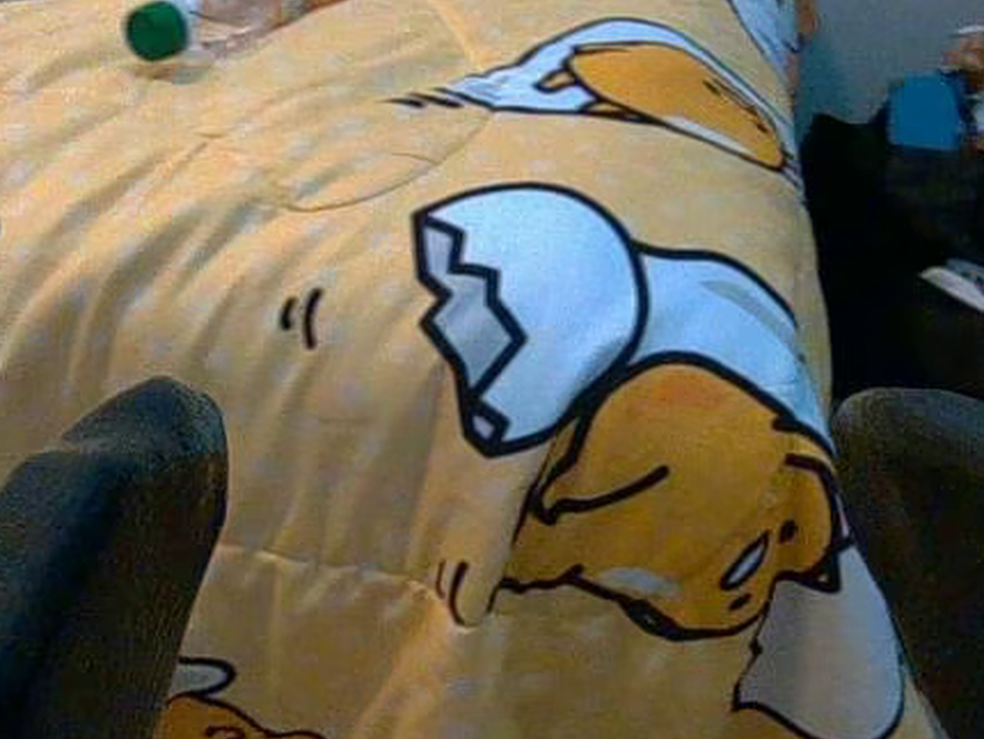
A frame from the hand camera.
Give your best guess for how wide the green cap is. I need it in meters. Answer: 0.030 m
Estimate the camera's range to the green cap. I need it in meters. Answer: 0.472 m
